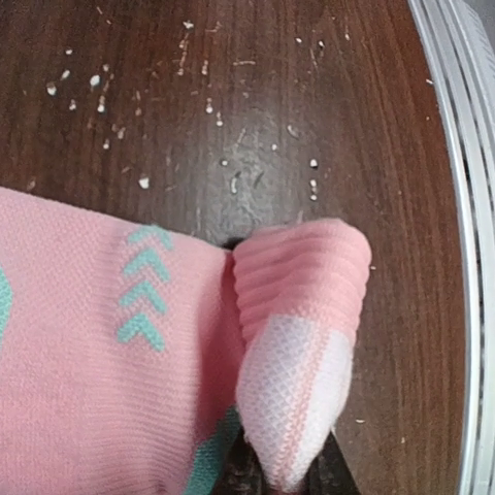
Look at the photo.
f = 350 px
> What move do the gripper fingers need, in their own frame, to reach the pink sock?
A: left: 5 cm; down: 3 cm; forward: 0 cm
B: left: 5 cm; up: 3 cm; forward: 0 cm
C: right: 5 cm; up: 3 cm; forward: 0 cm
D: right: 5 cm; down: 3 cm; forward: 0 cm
B: left: 5 cm; up: 3 cm; forward: 0 cm
